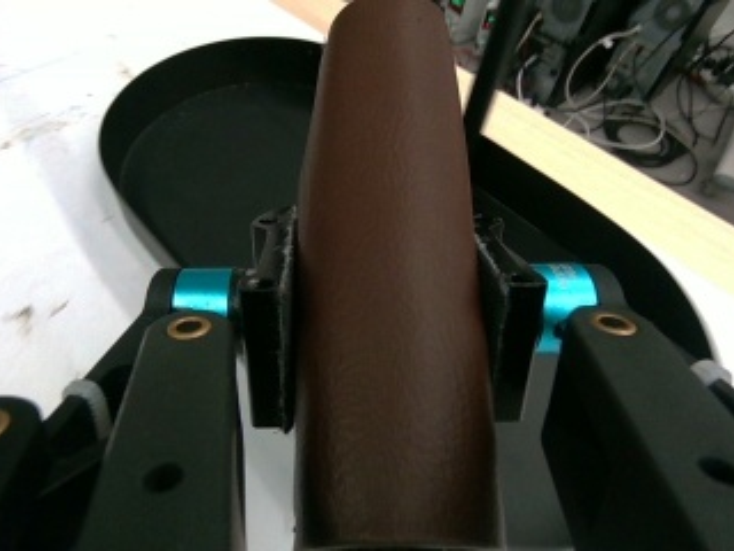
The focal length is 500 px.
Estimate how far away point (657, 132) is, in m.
1.299
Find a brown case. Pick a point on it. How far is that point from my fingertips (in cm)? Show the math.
Where the fingertips would meet: at (371, 304), depth ~ 11.2 cm
Brown case: at (386, 285), depth ~ 8.3 cm
Ahead = object depth - fingertip depth = 8.3 - 11.2 = -2.9 cm
Right of the fingertips ~ 0.0 cm
Down from the fingertips ~ -0.5 cm
Distance = sqrt(ahead**2 + right**2 + down**2) = sqrt((-2.9)**2 + 0.0**2 + (-0.5)**2) = 2.9 cm
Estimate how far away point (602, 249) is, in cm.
21.4
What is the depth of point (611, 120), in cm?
131.4
